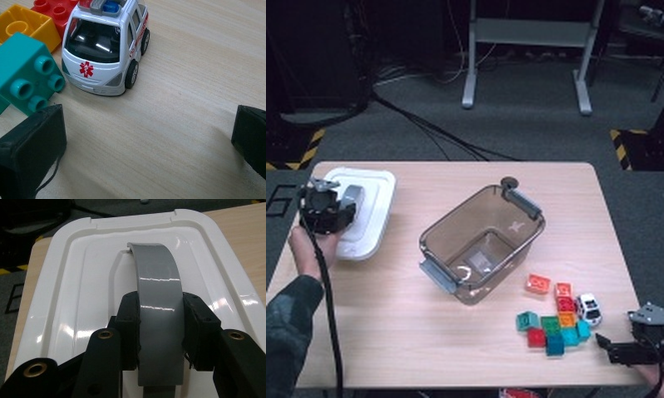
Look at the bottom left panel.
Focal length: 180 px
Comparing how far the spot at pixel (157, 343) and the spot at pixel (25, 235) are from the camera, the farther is the spot at pixel (25, 235).
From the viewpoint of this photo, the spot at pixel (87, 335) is 226 mm away.
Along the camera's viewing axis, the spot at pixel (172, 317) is 99 mm out.
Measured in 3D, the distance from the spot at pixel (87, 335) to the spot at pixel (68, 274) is 105 mm.
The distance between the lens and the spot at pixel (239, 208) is 372 mm.
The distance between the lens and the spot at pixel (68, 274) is 277 mm.
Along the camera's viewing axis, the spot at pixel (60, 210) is 1569 mm out.
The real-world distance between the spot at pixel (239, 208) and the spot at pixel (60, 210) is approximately 1567 mm.
